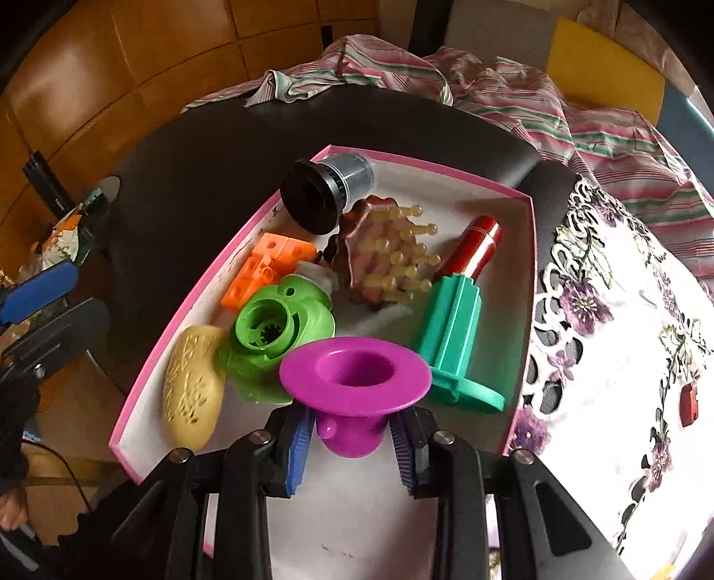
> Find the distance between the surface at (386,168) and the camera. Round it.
About 22 centimetres from the camera.
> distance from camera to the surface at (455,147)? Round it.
Maybe 28 centimetres.
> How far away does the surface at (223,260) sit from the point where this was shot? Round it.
It's about 17 centimetres away.
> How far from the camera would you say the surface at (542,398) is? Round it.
Looks like 13 centimetres.
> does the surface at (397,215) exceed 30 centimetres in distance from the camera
No
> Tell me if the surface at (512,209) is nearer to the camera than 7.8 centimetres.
No
